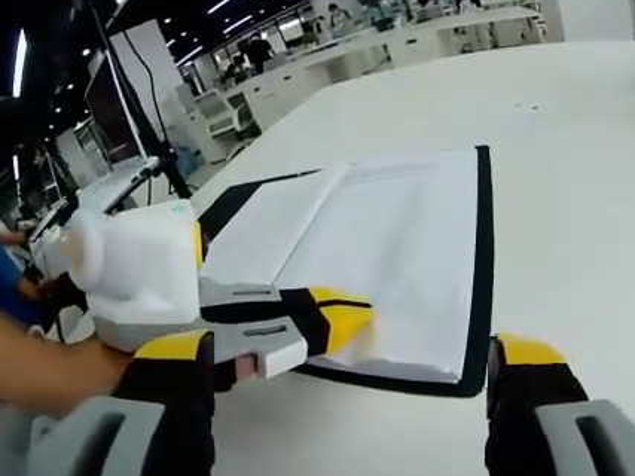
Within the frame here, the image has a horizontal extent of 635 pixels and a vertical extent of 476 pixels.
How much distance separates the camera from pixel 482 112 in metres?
0.44

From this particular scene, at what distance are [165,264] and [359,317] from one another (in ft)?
0.44

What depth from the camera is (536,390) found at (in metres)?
0.09

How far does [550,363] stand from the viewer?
10.4 cm

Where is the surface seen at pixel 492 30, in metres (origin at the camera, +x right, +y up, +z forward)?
(2.440, 2.884, 3.193)

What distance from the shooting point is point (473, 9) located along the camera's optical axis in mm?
2105

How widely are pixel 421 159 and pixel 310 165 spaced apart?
0.22m

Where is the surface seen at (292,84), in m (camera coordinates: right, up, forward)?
(-0.236, 1.298, 2.439)

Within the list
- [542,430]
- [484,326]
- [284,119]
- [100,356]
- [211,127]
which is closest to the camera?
[542,430]

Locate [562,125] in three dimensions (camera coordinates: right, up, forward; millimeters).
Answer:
(336, 146, 313)

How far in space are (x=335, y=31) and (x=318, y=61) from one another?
342.0cm

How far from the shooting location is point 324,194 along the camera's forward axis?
1.351ft

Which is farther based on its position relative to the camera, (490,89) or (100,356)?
(490,89)

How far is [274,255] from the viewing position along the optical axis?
35.4 cm

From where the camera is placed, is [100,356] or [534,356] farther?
[100,356]

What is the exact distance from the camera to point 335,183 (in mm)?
419

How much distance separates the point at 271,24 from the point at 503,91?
19.611 ft

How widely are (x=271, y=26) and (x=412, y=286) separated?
6285mm

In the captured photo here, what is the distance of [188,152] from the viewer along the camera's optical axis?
369.4cm

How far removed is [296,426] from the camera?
19.4 centimetres

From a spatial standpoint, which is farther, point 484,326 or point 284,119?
point 284,119

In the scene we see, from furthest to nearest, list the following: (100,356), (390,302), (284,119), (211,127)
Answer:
1. (211,127)
2. (284,119)
3. (390,302)
4. (100,356)

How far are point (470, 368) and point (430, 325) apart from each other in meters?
0.04
